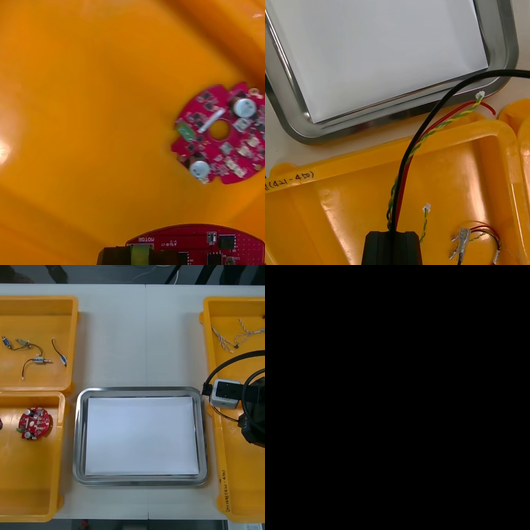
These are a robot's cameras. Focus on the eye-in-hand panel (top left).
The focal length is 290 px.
Operator: How far is point (217, 185) from me, looking through this camera in cm? No need to be exact. Use a full sentence.
Robot: Point (217, 185) is at a depth of 28 cm.
Operator: What's the z-distance of point (95, 25) from the camera in cm? No need to be exact. Use a full sentence.
Robot: In camera coordinates, point (95, 25) has a depth of 21 cm.
Operator: At what distance from the camera does point (109, 36) appear in cm? No need to be exact. Use a full sentence.
Robot: Looking through the camera, point (109, 36) is about 22 cm away.
Operator: Looking at this photo, what's the depth of point (239, 137) in cm? No need to be exact. Use a full sentence.
Robot: The estimated depth of point (239, 137) from the camera is 24 cm.
Operator: Looking at this photo, is point (67, 188) or point (37, 82) farther from where the picture was taken? Use a full sentence.
Robot: Of point (67, 188) and point (37, 82), the one with the larger depth is point (67, 188).
Operator: What's the range from the camera to point (250, 148) in cm? No need to be exact. Use a full sentence.
Robot: From the lens, point (250, 148) is about 25 cm away.
